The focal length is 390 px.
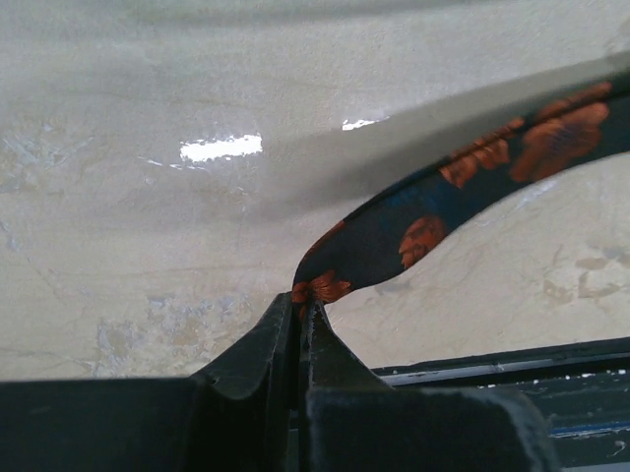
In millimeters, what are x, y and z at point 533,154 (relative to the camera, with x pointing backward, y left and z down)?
(-175, -98, -39)

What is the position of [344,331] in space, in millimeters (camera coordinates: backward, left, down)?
(-245, -14, 59)

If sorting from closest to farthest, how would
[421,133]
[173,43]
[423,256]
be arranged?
1. [173,43]
2. [421,133]
3. [423,256]

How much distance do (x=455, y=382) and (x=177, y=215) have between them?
0.217 m

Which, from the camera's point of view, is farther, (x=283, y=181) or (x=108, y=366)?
(x=108, y=366)

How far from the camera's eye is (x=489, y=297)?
0.235m

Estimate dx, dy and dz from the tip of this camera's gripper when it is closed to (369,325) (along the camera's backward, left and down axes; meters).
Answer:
(-0.095, -0.039, 0.031)

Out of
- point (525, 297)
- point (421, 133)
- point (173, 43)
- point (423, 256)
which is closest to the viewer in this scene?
point (173, 43)

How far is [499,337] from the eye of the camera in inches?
9.94

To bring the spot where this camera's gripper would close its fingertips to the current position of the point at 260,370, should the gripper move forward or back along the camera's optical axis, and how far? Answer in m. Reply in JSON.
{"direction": "back", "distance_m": 0.072}

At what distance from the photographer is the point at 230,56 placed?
0.532 feet

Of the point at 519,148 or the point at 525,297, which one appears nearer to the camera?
the point at 519,148

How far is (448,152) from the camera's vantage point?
0.187 metres

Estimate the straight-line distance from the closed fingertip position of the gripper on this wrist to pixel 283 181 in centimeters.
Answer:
7.0

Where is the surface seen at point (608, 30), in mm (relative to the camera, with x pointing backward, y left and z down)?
(-162, -122, -89)

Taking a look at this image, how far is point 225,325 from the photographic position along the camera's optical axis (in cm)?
23.9

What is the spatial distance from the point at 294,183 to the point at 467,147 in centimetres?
8.4

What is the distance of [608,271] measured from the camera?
0.747ft

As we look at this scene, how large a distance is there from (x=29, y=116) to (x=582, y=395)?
38.3 centimetres

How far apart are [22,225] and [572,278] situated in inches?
12.27

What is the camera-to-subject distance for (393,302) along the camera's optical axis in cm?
23.4

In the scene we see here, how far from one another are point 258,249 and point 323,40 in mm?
109

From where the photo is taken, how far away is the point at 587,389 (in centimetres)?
27.7

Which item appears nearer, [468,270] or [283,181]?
[283,181]

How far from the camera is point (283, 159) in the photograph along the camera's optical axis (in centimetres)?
18.6

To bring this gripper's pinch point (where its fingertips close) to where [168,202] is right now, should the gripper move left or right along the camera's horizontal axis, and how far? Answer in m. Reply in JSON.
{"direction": "left", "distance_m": 0.070}

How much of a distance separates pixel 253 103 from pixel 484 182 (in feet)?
0.372
